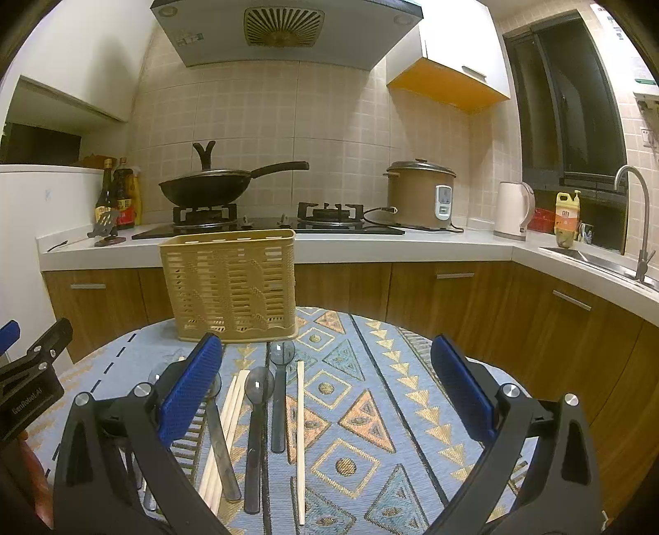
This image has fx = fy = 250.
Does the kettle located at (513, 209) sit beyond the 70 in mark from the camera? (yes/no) no
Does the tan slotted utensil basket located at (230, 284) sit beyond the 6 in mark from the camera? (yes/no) yes
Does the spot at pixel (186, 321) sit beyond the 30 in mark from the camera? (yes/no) no
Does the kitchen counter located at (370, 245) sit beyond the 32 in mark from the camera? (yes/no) no
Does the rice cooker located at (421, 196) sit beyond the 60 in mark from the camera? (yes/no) no
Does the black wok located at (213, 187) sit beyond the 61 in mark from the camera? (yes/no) no
